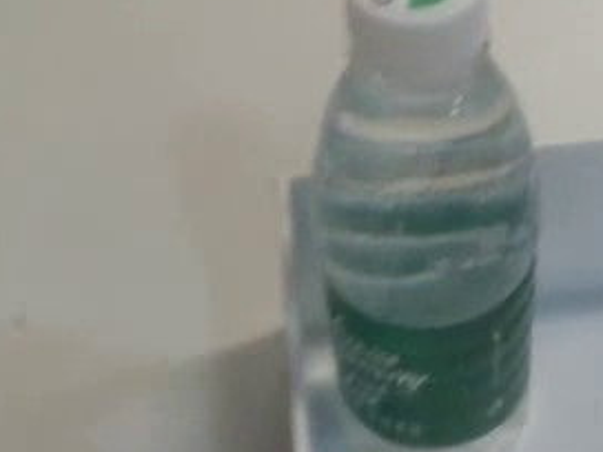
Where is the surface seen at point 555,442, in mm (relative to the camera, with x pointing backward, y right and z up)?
(-426, 82, -70)

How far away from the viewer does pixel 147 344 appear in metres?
0.47

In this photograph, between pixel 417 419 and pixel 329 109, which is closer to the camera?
pixel 329 109

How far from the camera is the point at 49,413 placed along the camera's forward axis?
45.5cm

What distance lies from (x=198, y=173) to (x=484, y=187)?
21.3 cm

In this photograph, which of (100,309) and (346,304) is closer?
(346,304)

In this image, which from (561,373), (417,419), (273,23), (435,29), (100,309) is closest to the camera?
(435,29)

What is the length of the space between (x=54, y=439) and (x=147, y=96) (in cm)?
16.4

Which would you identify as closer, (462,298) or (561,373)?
(462,298)

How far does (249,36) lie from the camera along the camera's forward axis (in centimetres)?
57.4

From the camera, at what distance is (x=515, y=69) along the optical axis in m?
0.55

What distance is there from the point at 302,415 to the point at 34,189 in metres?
0.21

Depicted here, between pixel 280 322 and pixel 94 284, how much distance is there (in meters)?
0.07

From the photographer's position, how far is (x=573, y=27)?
0.56m

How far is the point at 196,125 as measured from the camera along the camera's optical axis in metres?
0.54

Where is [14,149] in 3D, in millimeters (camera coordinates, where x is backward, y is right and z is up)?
(-540, -111, 29)

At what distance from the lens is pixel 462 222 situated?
1.085ft

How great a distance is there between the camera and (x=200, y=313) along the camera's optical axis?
0.48 meters

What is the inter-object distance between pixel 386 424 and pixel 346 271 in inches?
2.46

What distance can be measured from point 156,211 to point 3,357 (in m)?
0.08

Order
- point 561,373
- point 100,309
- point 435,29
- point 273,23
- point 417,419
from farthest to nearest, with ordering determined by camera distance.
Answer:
1. point 273,23
2. point 100,309
3. point 561,373
4. point 417,419
5. point 435,29

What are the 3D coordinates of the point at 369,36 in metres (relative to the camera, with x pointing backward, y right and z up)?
(-0.299, 0.015, 0.042)

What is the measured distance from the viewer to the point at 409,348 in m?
0.35
